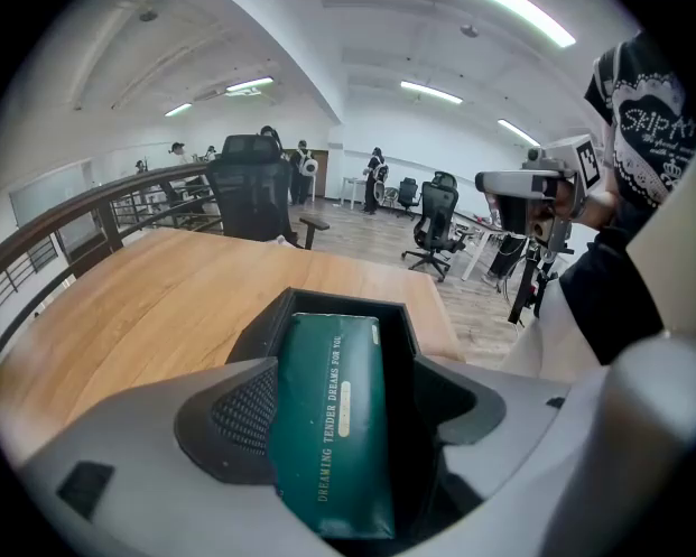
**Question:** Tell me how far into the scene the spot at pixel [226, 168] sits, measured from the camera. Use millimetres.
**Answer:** 729 mm

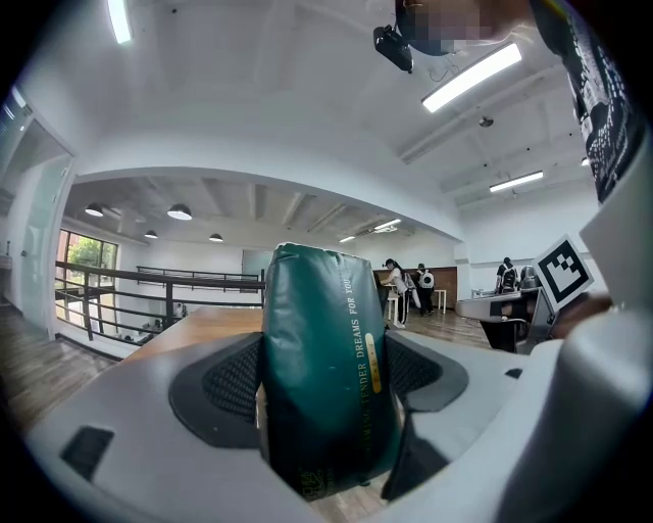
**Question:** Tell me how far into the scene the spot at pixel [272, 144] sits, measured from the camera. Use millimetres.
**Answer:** 1586 mm

